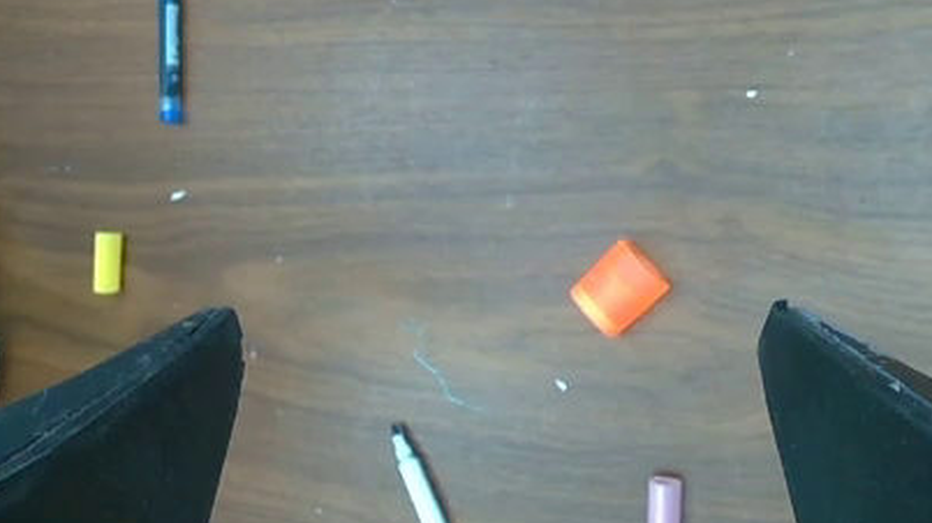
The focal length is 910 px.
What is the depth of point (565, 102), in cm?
37.9
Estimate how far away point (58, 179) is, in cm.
47.4
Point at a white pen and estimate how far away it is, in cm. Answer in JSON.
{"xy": [428, 510], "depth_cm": 38.7}
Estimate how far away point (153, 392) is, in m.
0.113
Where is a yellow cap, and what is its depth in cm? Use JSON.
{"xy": [105, 244], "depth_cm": 45.2}
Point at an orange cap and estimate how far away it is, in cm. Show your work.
Location: (623, 283)
Edges: (589, 319), (648, 260)
Span in the image = sqrt((648 - 589)^2 + (319 - 260)^2) = 83 px
Real span ≈ 3.3 cm
Depth = focal length * real span / span in the image = 910 * 3.3 / 83 = 36.2 cm
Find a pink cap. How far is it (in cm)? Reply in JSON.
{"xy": [664, 491], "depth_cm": 35.2}
